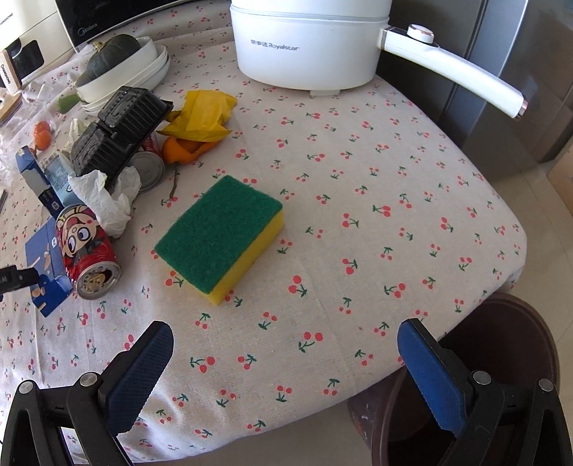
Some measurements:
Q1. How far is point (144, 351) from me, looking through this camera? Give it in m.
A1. 0.077 metres.

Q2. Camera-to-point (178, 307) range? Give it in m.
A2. 0.180 metres.

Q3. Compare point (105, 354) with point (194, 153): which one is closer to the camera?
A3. Point (105, 354).

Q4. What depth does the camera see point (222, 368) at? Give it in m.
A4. 0.158 metres.

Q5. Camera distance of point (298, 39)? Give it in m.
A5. 0.229 metres.

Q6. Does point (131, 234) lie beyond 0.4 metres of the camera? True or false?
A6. False.

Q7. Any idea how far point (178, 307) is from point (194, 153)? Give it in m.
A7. 0.156 metres.

